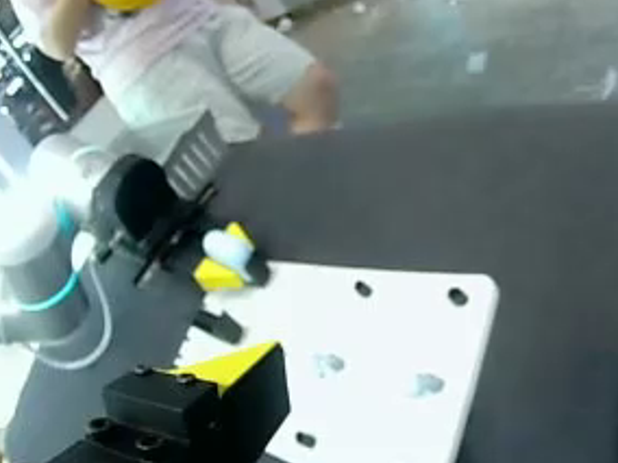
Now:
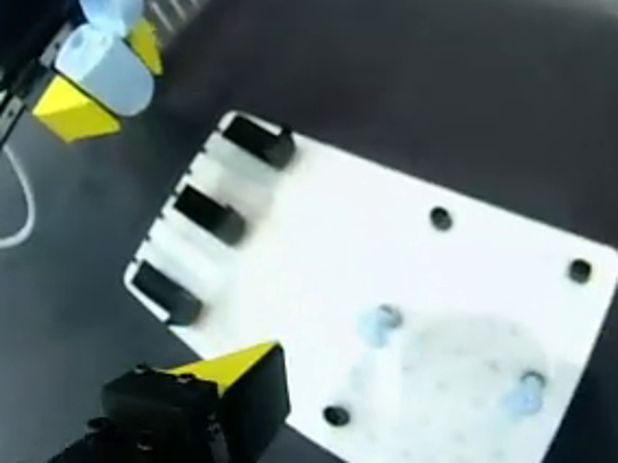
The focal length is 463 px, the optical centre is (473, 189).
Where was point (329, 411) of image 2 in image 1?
[300, 436]
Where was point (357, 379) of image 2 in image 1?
[321, 409]
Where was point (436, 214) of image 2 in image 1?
[359, 287]
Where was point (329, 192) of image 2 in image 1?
[294, 292]
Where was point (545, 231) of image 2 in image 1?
[433, 277]
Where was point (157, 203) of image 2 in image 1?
[182, 331]
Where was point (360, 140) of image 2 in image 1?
[312, 254]
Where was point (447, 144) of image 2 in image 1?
[368, 240]
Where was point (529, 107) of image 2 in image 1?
[422, 196]
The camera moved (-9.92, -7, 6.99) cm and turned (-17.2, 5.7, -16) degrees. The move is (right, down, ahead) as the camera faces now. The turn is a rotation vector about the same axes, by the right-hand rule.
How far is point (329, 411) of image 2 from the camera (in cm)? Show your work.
Same point in image 1: (300, 436)
Lens distortion: too large to triangulate
Depth ~ 20.7 cm
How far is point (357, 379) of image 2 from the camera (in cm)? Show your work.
Same point in image 1: (321, 409)
Lens distortion: too large to triangulate
Depth ~ 21.9 cm
